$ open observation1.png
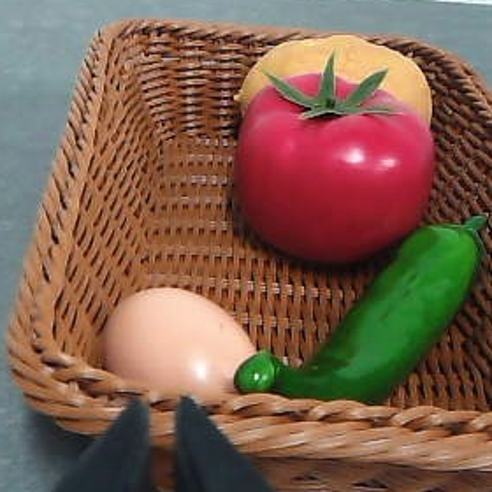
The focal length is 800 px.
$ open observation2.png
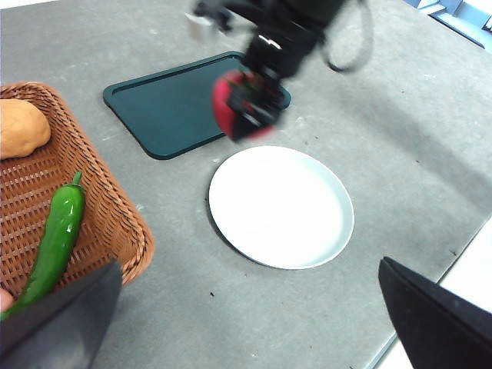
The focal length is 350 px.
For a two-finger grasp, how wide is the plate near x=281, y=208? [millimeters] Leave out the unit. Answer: 188
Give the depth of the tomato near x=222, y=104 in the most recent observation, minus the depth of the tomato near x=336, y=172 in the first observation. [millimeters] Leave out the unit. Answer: 111
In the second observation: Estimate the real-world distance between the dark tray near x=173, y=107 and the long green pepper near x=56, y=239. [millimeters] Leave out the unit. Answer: 268
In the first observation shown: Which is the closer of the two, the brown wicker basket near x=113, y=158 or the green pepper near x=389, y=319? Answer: green pepper
